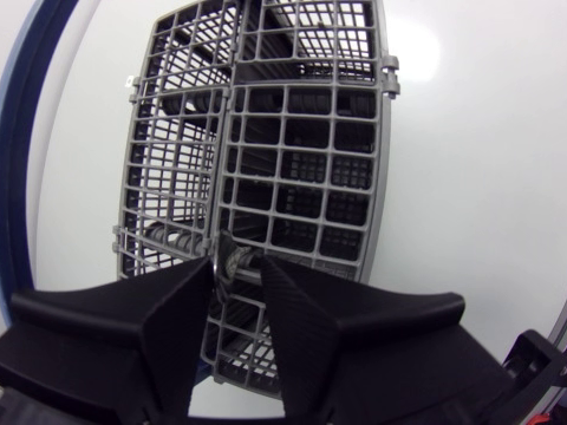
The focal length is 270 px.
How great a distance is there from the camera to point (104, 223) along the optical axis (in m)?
0.33

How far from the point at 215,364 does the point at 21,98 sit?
5.66 inches

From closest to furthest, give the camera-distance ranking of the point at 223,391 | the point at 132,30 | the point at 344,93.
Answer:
the point at 344,93, the point at 223,391, the point at 132,30

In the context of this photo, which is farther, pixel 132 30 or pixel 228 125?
pixel 132 30

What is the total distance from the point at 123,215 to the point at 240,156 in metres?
0.09

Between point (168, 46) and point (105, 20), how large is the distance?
425 mm

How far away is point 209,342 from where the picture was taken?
0.426 feet

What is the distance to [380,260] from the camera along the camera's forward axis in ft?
0.70

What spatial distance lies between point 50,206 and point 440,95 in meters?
0.66

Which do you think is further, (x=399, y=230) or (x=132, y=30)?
(x=132, y=30)

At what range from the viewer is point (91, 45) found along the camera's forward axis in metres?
0.34

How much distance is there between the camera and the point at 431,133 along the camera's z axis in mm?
195

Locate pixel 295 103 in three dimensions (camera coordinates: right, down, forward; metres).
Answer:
(0.007, -0.054, 0.126)

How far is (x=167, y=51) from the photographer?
133 millimetres

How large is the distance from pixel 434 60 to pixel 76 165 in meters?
0.52

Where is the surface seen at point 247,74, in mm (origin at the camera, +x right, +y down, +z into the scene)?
(-17, -70, 123)

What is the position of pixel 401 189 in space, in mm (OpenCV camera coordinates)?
(98, -17, 206)

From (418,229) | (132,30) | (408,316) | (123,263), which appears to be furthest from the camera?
(132,30)

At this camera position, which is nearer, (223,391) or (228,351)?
(228,351)

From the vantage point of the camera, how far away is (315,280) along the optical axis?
0.230ft

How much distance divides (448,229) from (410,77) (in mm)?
132

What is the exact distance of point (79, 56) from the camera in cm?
35.9

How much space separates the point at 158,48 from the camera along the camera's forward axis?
0.14 metres
